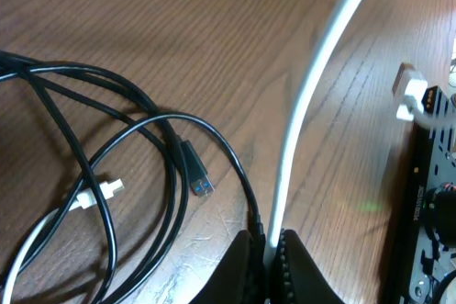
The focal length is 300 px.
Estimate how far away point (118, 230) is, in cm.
17.6
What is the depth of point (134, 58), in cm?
20.3
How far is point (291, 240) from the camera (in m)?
0.084
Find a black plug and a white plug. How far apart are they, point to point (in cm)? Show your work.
Black plug: at (201, 184), depth ~ 20.6 cm
White plug: at (84, 201), depth ~ 16.6 cm
Difference across the image ~ 5.7 cm
Depth difference = 20.6 - 16.6 = 4.0 cm
Straight-line distance = sqrt(difference across the image**2 + depth difference**2) = sqrt(5.7**2 + 4.0**2) = 7.0 cm
